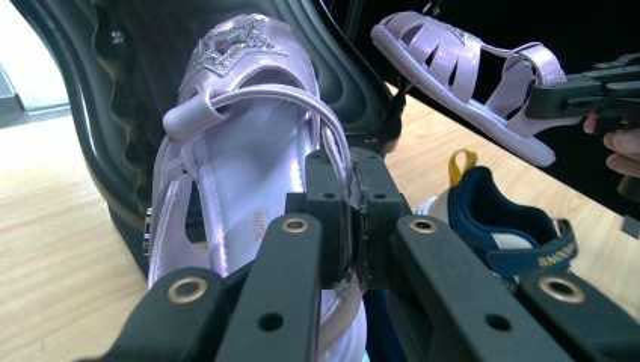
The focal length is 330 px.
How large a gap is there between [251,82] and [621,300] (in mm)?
447

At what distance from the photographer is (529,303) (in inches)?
2.18

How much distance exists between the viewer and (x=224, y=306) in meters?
0.061

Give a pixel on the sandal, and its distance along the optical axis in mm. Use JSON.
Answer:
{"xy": [242, 150], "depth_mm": 133}

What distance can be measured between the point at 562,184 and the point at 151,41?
1.887 feet

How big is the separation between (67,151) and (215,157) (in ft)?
1.116

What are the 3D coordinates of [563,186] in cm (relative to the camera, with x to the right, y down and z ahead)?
(37.6, 0.8, 50.1)

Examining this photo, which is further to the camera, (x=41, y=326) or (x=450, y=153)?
(x=450, y=153)

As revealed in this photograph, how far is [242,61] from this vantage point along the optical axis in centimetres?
11.8

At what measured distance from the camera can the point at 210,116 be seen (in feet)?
0.322

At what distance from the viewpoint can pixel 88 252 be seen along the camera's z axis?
0.283 meters

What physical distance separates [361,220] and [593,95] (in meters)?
0.230

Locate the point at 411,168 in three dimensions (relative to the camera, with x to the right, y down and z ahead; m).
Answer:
(0.130, -0.018, 0.465)

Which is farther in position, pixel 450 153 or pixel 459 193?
pixel 450 153

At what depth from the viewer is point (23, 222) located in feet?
0.961

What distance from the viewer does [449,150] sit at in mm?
522

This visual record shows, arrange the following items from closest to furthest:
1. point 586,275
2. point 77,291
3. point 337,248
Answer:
point 337,248, point 77,291, point 586,275

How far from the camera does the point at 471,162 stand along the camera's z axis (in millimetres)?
303
